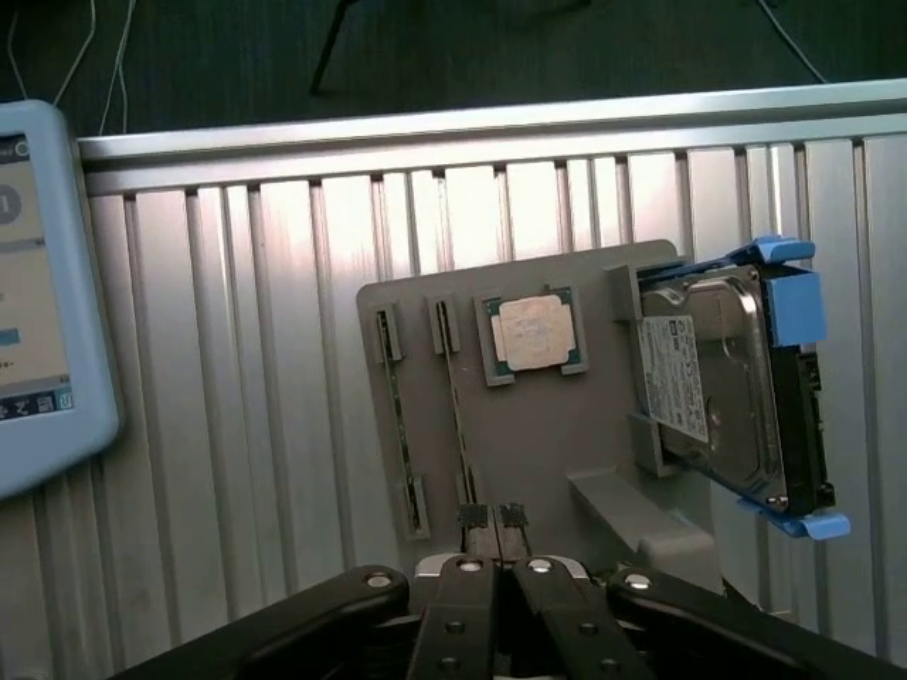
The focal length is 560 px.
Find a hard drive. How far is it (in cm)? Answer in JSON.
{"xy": [731, 395], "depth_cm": 23.8}
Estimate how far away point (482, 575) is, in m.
0.103
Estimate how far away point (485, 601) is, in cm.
9.2
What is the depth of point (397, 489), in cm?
35.6
